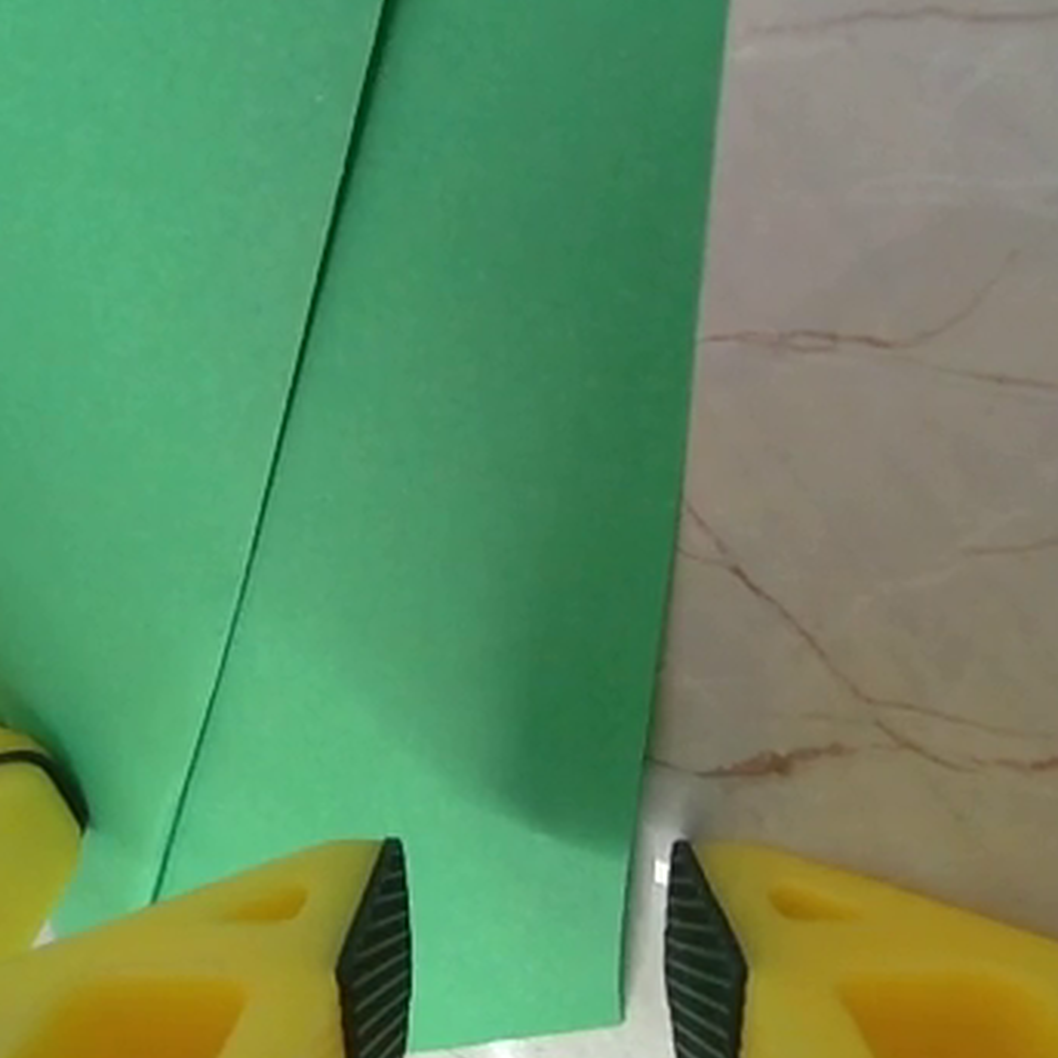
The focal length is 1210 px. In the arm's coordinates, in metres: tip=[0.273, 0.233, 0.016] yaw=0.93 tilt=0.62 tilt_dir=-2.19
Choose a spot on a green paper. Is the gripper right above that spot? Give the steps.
Green paper: at (441, 672)
Spot straight below the gripper: (584, 847)
Offset right in the image ≈ -0.014 m
Offset up in the image ≈ 0.012 m
Image right, in the arm's axes = (cos(yaw), sin(yaw)) = (cos(0.93), sin(0.93)) = (0.598, 0.802)
Image up, in the arm's axes = (-sin(yaw), cos(yaw)) = (-0.802, 0.598)
Move = offset right * image right + offset up * image up = -0.014 * (0.598, 0.802) + 0.012 * (-0.802, 0.598) = (-0.018, -0.004) m
Target = tip + move = (0.273, 0.233) + (-0.018, -0.004) = (0.255, 0.229) m
Length of the move = sqrt((-0.018)^2 + (-0.004)^2) = 0.018 m
Lined up (within 0.02 m)? 0.018 < 0.02, so yes
